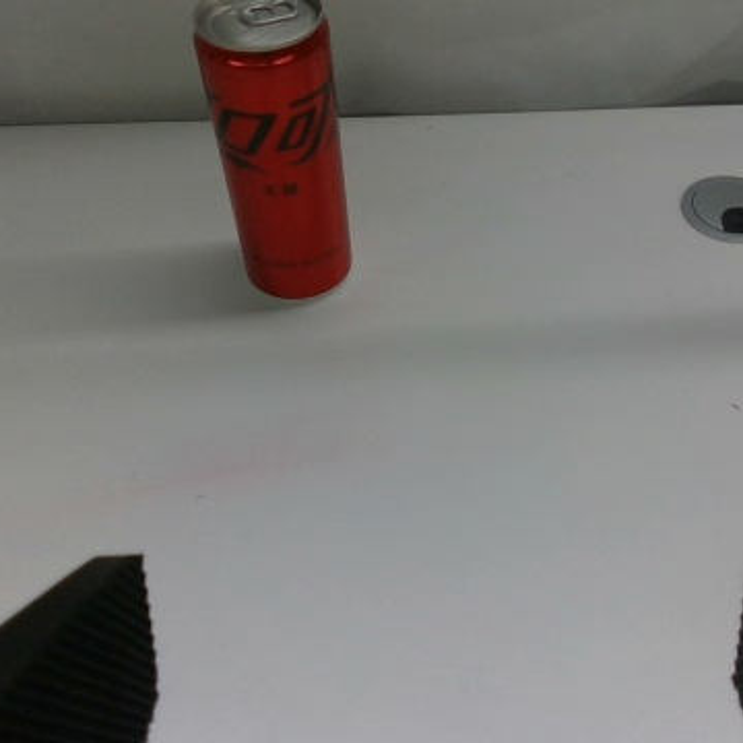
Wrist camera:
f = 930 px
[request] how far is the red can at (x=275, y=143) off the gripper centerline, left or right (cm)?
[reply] Maybe 7 cm to the left.
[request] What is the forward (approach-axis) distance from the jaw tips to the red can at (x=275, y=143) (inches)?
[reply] 12 in more.
